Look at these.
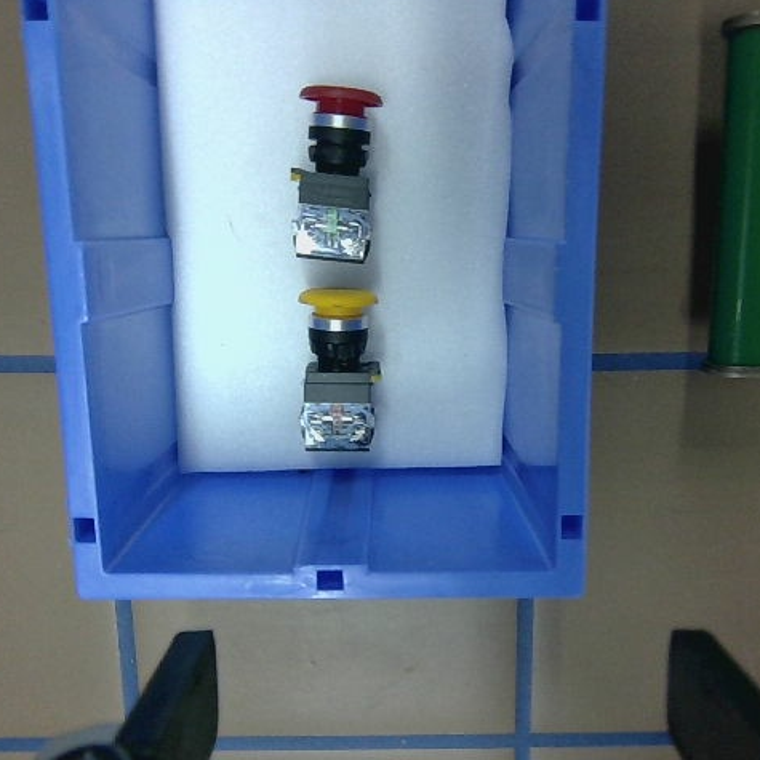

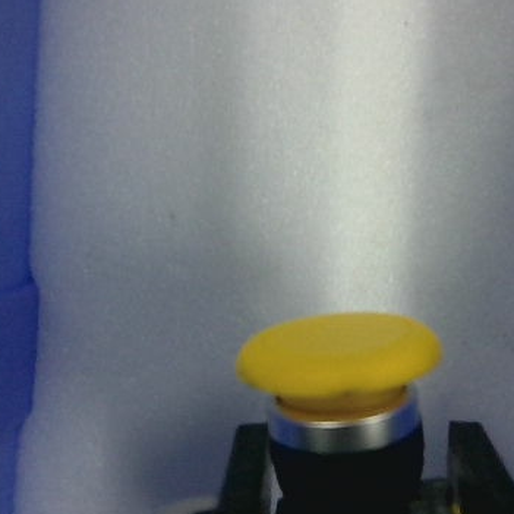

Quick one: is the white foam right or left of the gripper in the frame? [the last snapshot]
Right
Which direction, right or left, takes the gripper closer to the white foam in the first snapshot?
Left
